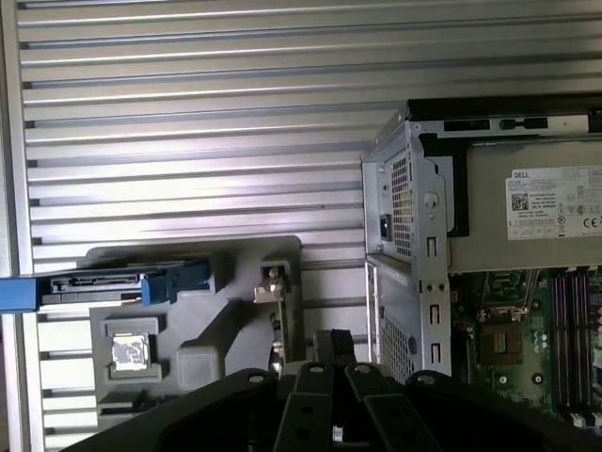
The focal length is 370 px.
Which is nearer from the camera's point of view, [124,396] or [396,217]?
[396,217]

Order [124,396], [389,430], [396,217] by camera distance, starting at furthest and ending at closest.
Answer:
1. [124,396]
2. [396,217]
3. [389,430]

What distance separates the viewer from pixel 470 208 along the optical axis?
0.22 m

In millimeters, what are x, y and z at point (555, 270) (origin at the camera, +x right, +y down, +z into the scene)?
(251, 40, 364)

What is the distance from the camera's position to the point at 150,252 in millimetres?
377

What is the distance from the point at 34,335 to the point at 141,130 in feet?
0.79

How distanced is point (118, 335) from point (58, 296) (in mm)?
156

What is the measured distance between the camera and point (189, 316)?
1.224 ft

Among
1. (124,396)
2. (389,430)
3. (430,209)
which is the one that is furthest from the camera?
(124,396)

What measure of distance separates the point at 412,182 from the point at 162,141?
0.890 ft

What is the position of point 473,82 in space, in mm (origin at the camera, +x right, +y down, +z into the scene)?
(173, -149, 372)

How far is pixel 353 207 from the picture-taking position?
37.8 centimetres

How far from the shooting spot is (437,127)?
0.693 ft

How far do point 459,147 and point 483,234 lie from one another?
0.179ft

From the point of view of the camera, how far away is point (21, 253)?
15.00 inches

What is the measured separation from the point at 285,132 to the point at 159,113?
0.426ft

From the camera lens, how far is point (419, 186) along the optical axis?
0.21 m

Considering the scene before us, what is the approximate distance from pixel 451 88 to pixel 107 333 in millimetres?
422

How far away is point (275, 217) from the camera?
379mm

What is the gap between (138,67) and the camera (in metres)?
0.38

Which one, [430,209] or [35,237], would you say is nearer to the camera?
[430,209]

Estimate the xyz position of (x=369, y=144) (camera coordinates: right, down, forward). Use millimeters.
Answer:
(68, -86, 375)

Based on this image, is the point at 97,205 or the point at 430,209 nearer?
the point at 430,209
